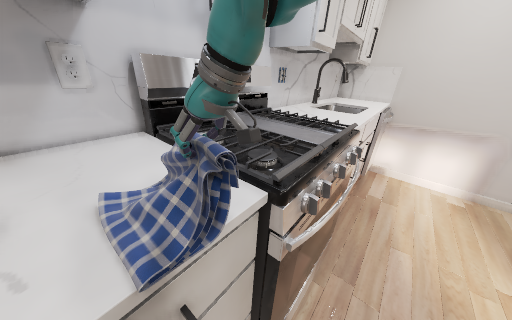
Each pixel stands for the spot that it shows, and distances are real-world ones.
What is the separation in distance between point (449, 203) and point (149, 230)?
2.861 m

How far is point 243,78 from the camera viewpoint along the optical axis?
213mm

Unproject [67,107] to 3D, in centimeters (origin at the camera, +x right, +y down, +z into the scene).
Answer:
(-58.7, -16.3, 58.2)

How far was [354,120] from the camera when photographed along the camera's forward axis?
3.996ft

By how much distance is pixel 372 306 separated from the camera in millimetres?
1057

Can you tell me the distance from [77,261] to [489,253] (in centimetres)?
242.9

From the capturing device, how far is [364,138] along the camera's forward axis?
1.475 m

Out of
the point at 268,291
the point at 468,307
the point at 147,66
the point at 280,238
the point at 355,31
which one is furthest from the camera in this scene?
the point at 355,31

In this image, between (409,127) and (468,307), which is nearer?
(468,307)

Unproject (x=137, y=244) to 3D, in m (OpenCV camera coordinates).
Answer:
(-0.170, 0.121, 0.268)

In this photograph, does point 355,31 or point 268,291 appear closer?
point 268,291

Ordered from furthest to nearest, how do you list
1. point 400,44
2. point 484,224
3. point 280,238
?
point 400,44, point 484,224, point 280,238

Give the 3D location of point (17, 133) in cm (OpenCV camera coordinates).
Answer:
(-66.4, -7.4, 52.1)

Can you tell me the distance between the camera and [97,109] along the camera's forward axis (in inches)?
25.18

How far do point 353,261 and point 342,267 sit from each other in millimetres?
110

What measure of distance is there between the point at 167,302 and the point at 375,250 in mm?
1593

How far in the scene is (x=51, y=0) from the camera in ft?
1.633

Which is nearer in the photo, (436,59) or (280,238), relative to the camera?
(280,238)

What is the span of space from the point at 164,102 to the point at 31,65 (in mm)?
338

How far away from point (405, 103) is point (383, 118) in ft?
2.127

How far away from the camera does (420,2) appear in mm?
1883

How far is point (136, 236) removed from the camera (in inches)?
11.05

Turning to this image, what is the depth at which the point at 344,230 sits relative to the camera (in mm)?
1574
